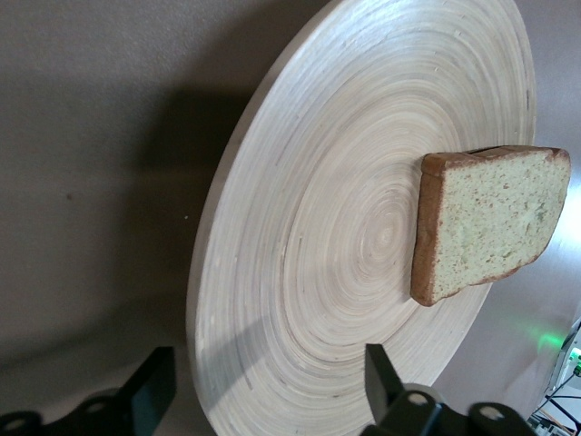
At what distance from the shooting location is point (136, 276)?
0.150 m

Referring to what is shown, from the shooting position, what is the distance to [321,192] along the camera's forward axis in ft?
0.602

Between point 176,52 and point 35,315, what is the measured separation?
11.2 centimetres

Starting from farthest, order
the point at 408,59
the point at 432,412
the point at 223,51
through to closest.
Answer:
1. the point at 408,59
2. the point at 223,51
3. the point at 432,412

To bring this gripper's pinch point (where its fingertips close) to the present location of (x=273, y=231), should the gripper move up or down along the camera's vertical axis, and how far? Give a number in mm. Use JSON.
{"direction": "up", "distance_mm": 58}

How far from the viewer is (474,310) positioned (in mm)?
327

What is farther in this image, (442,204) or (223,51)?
(442,204)

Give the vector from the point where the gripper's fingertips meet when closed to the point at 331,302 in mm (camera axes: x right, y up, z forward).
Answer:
(35, 11, 58)

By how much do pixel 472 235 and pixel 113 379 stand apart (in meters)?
0.246

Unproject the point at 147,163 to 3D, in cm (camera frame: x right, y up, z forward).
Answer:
(-5.8, 2.3, 13.9)

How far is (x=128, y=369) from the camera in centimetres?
16.1

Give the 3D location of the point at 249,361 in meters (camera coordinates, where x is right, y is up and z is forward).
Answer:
(-0.021, -0.065, 0.165)

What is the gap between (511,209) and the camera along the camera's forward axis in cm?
27.0

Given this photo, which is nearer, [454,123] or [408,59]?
[408,59]

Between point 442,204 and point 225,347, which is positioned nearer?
point 225,347

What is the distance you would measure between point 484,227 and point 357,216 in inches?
4.58

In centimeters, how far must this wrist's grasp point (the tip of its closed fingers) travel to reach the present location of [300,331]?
4.3

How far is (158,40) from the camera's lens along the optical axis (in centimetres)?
12.8

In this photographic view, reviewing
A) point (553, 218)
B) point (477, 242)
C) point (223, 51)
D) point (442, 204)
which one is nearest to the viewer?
point (223, 51)

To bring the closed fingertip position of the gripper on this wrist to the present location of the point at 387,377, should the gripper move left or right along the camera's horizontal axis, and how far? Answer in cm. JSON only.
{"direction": "right", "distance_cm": 4.3}

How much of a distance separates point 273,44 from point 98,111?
0.081 m

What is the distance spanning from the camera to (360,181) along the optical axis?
206 mm

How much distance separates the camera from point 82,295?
0.138 metres

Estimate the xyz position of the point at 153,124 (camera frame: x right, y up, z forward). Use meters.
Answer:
(-0.054, 0.038, 0.136)

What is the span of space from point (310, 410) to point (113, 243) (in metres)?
0.160

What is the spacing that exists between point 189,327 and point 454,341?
0.914ft

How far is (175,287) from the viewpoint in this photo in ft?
0.539
